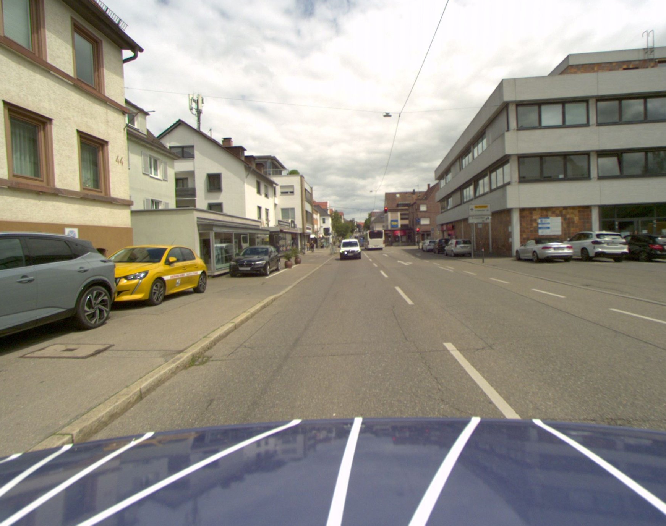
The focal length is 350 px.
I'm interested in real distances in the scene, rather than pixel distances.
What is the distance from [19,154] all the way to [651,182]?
30.6 metres

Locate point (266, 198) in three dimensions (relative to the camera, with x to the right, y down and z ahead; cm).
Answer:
(-728, -742, 3969)

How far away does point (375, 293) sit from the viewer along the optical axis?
10641 mm

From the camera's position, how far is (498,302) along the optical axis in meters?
8.45

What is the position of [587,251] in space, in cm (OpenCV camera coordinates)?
(1382, -60, 1772)

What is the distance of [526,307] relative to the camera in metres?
7.77

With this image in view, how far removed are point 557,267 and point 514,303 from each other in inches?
388

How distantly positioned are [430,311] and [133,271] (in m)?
6.72

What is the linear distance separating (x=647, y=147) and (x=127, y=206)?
2945 cm

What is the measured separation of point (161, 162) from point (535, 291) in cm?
2362

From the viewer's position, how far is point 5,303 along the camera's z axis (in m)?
4.73

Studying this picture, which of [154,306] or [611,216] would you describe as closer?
[154,306]

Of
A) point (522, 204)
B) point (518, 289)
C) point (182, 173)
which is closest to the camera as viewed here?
point (518, 289)

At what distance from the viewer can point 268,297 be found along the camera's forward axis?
1067cm

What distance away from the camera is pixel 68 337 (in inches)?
246

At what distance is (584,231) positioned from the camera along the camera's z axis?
73.0 ft

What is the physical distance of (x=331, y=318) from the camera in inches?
304

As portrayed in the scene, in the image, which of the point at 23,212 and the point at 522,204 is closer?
the point at 23,212

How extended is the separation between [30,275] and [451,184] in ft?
139

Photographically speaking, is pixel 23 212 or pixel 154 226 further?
pixel 154 226

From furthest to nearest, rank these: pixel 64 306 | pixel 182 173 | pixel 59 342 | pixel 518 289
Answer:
pixel 182 173, pixel 518 289, pixel 59 342, pixel 64 306

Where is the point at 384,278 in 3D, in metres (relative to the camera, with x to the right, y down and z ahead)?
(2.23, 0.62, 14.47)

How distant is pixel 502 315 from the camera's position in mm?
7043
